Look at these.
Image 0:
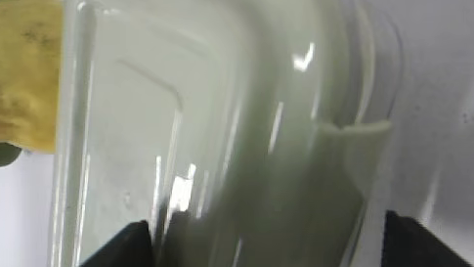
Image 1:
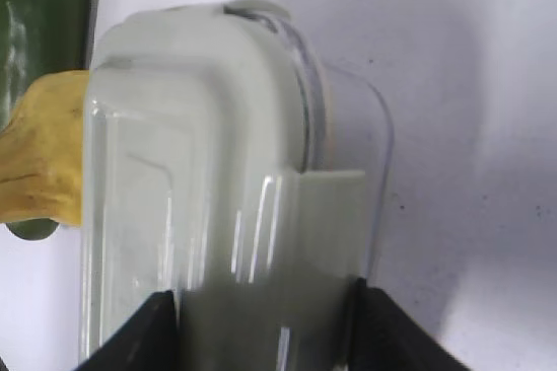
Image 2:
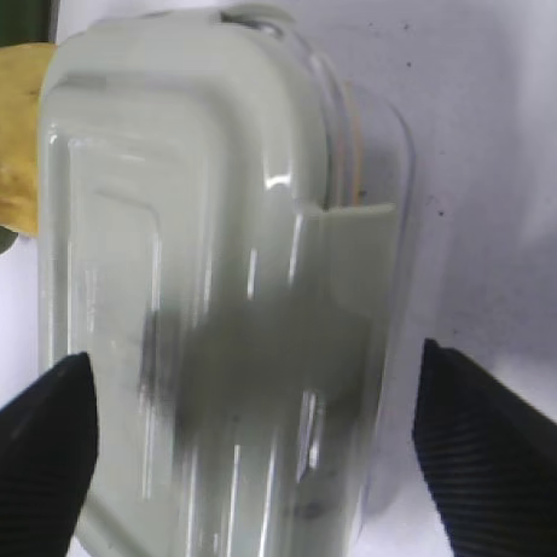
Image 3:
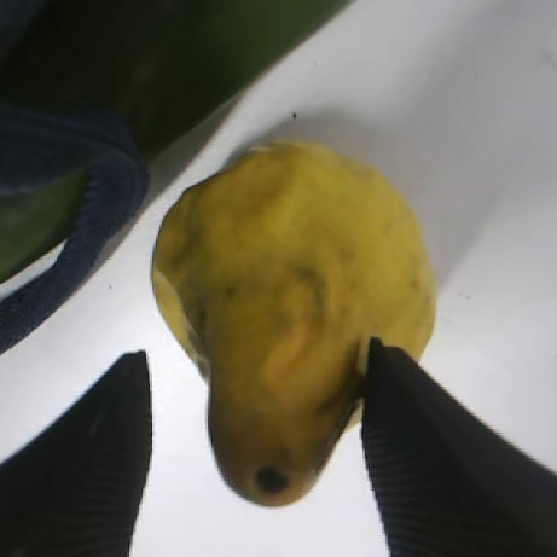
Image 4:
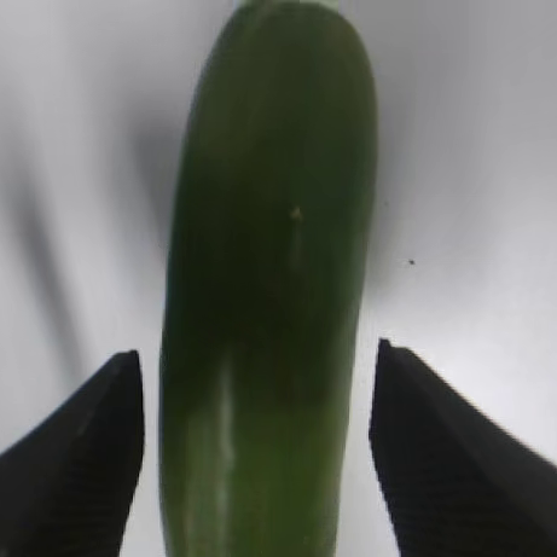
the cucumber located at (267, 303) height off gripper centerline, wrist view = up 20 mm
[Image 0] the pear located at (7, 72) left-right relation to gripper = left
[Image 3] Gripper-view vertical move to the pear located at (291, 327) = up
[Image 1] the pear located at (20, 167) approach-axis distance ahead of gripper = 83 mm
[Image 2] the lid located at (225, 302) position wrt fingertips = left 6 mm, up 26 mm and back 10 mm
